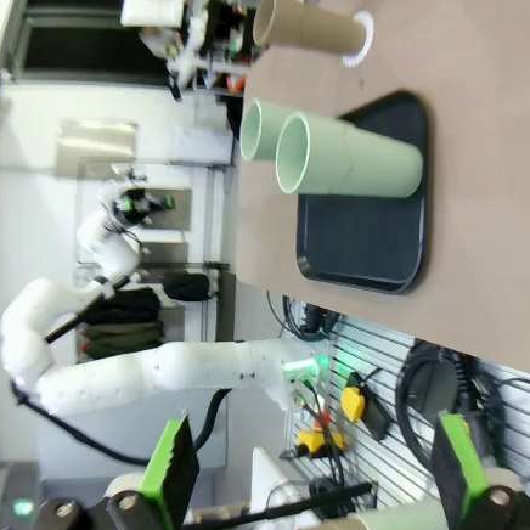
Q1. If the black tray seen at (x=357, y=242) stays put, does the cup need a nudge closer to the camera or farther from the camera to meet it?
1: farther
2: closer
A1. 1

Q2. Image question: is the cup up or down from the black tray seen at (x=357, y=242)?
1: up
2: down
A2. 1

